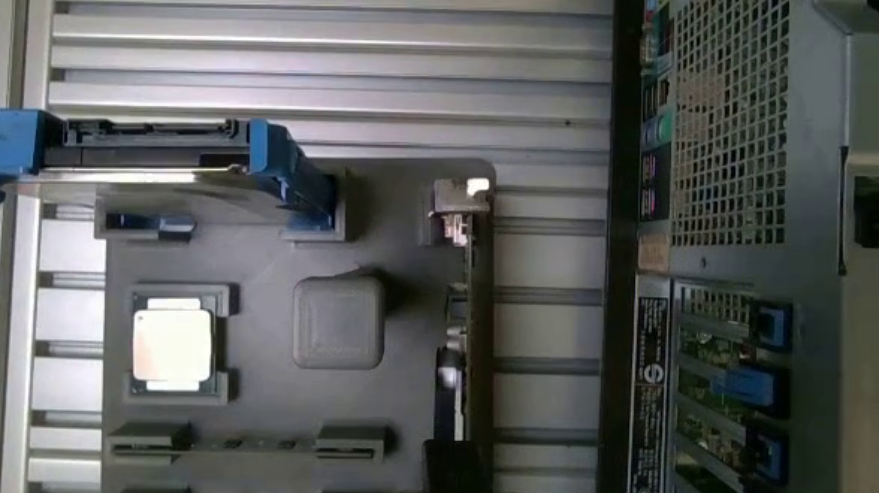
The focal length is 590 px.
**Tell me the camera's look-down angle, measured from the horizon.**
About 87 degrees

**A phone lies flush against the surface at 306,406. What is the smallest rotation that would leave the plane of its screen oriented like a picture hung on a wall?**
About 88 degrees

